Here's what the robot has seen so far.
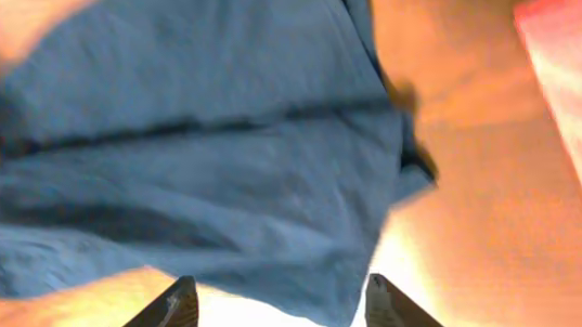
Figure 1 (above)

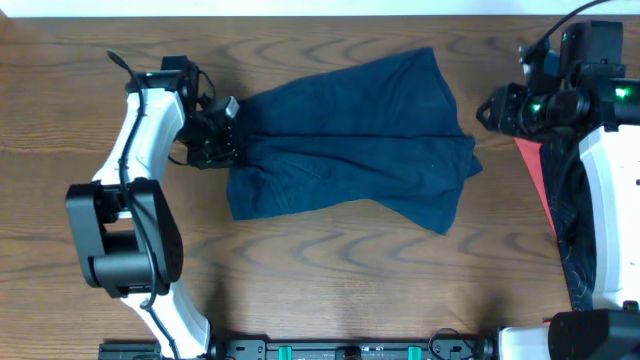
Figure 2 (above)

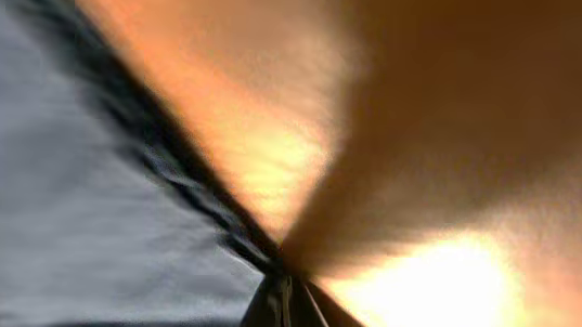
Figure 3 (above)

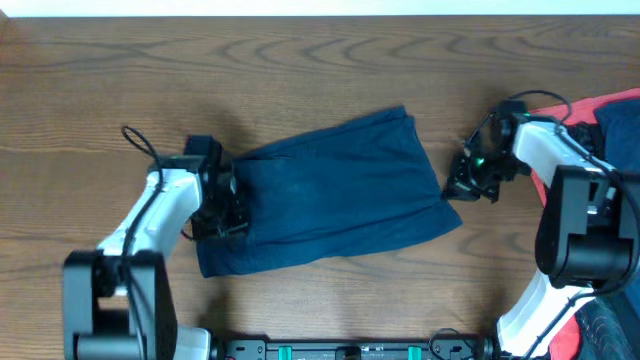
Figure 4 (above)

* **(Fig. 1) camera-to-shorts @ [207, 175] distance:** 0.35 m
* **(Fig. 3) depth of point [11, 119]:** 0.14 m
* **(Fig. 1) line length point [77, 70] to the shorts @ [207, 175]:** 0.22 m
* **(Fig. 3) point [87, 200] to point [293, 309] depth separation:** 0.08 m
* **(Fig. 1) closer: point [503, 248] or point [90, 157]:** Point [503, 248]
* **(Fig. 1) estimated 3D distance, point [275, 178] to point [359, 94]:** 0.11 m
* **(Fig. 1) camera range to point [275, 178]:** 0.33 m
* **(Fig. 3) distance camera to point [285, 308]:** 0.07 m
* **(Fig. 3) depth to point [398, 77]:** 0.06 m
